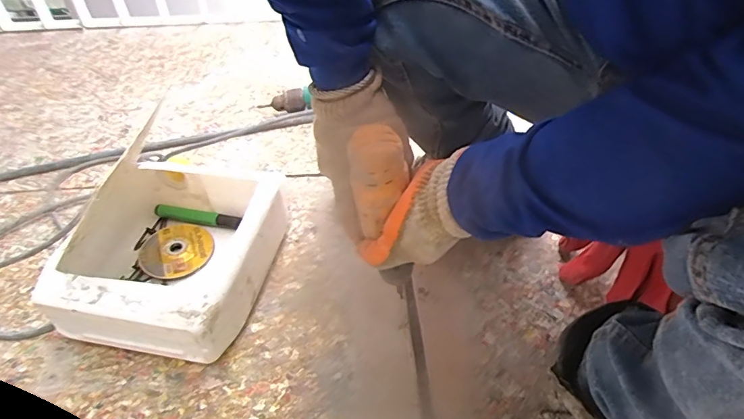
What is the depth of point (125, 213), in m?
0.519
